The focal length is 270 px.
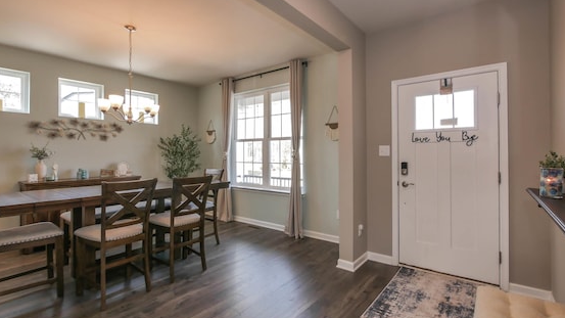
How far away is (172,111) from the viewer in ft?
18.1

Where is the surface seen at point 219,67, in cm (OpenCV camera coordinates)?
(-106, -155, 462)

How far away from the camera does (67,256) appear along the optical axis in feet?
10.2

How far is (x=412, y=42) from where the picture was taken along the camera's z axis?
9.46 ft

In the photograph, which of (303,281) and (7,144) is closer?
(303,281)

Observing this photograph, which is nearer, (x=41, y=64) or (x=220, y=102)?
(x=41, y=64)

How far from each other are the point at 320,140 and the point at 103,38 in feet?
10.2

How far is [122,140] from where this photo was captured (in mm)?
4839

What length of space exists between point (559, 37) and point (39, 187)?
5.64m

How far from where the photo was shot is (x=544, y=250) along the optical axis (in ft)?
7.45

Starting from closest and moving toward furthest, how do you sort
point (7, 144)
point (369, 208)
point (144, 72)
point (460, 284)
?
1. point (460, 284)
2. point (369, 208)
3. point (7, 144)
4. point (144, 72)

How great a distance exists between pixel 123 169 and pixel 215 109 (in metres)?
2.00

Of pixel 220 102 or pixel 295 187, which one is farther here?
pixel 220 102

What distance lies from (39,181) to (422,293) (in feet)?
15.9

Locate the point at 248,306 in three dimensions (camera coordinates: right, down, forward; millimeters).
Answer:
(-278, 1229, 2299)

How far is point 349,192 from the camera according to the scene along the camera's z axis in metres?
2.97

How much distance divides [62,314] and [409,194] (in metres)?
3.32

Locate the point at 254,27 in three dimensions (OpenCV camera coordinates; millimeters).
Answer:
(-314, -1526, 3135)

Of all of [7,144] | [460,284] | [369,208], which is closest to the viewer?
[460,284]

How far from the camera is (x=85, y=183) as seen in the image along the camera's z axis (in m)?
4.00

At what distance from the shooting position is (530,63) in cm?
229

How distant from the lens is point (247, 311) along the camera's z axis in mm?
2229

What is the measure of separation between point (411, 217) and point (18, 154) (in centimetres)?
518
